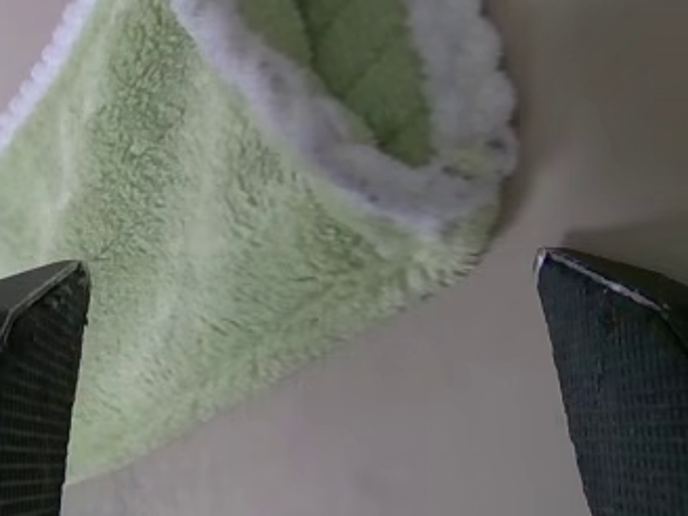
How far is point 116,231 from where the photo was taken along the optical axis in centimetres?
16.1

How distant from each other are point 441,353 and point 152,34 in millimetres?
75

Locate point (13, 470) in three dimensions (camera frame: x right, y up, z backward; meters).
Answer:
(-0.028, -0.018, -0.069)

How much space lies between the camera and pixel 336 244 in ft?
0.359

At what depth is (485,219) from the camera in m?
0.101

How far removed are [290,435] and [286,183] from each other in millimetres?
48

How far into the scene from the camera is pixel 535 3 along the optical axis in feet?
0.318

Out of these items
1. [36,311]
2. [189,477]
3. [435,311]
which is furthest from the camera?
[189,477]

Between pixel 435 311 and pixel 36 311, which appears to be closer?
pixel 36 311

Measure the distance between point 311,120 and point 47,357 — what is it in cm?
4.2

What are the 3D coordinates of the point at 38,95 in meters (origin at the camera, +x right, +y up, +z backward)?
(-0.077, 0.041, -0.200)

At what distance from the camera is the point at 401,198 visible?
100 mm

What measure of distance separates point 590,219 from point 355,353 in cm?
4.1

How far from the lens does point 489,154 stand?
0.099 meters

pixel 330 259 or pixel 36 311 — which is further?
pixel 330 259

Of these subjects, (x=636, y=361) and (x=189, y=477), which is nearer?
(x=636, y=361)

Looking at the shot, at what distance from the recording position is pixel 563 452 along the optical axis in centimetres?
10.0

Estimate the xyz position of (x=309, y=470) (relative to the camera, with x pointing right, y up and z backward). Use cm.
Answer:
(-0.6, -3.4, -13.5)

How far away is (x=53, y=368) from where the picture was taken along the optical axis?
0.083 m

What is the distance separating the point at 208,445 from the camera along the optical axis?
0.161m

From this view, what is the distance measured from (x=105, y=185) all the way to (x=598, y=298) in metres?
0.106

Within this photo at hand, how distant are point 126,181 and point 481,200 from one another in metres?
0.080

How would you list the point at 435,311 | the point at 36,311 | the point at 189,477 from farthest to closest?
1. the point at 189,477
2. the point at 435,311
3. the point at 36,311
